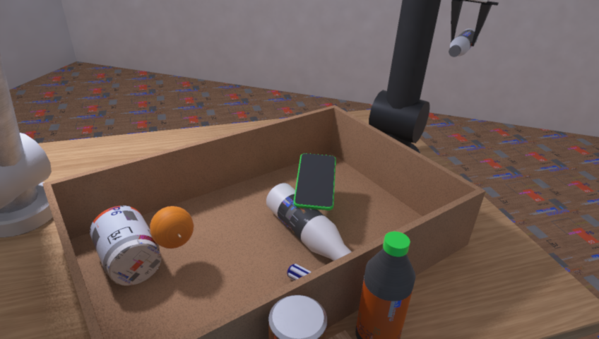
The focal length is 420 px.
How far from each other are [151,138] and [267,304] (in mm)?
698

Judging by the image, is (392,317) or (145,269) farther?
(145,269)

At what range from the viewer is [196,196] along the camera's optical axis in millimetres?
851

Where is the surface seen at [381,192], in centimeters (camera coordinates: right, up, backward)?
(17.2, -4.8, -88.7)

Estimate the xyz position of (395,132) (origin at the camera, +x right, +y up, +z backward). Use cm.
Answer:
(20.8, 8.0, -90.8)

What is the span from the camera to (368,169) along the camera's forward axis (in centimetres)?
92.1

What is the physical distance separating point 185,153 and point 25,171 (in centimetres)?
26.9

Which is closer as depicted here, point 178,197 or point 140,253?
point 140,253

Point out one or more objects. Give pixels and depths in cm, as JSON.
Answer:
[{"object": "bottle", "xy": [386, 290], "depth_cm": 50.8}, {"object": "jar", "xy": [125, 245], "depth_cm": 61.5}, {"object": "phone", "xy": [316, 182], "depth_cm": 77.7}]

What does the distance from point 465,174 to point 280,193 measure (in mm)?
2028

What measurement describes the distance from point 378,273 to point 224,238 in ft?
1.090

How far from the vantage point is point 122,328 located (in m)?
0.589

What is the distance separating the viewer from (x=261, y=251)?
2.384 feet

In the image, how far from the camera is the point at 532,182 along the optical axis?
2468 millimetres

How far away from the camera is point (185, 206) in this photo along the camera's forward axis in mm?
825

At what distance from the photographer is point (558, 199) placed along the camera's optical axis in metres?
2.333

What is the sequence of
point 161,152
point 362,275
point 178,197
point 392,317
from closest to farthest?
point 392,317
point 362,275
point 161,152
point 178,197

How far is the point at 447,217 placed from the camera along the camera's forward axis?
661 mm
